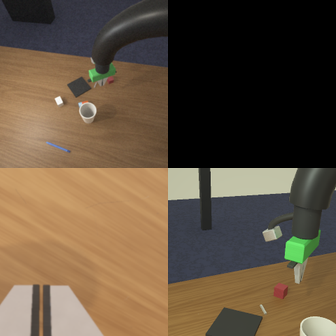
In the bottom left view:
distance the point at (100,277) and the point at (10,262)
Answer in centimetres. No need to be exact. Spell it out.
Seven centimetres.
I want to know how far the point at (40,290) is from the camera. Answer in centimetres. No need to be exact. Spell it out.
Twenty-five centimetres.
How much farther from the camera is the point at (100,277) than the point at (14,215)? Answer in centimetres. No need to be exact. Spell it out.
Four centimetres.
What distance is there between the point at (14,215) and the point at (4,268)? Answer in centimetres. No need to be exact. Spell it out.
Four centimetres.
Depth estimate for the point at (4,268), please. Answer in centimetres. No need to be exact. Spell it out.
Twenty-four centimetres.
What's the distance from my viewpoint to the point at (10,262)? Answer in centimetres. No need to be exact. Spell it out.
Twenty-three centimetres.
